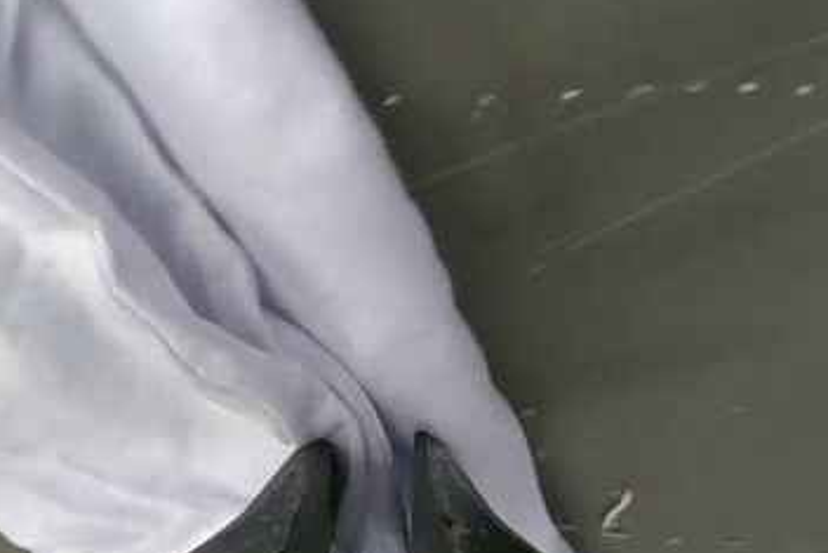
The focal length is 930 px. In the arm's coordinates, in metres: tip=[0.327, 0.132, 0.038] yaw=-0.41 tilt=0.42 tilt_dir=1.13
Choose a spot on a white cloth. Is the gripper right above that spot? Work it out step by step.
White cloth: at (99, 241)
Going straight down, the gripper lands at: (372, 457)
Offset right in the picture ≈ -0.036 m
Offset up in the picture ≈ 0.040 m
Picture right, in the arm's axes = (cos(yaw), sin(yaw)) = (cos(-0.41), sin(-0.41)) = (0.917, -0.399)
Picture up, in the arm's axes = (-sin(yaw), cos(yaw)) = (0.399, 0.917)
Move = offset right × picture right + offset up × picture up = -0.036 × (0.917, -0.399) + 0.040 × (0.399, 0.917) = (-0.017, 0.051) m
New position = tip + move = (0.327, 0.132) + (-0.017, 0.051) = (0.310, 0.183) m
Length of the move = √((-0.017)² + 0.051²) = 0.054 m
Lined up (within 0.02 m)? 0.054 ≥ 0.02, so no
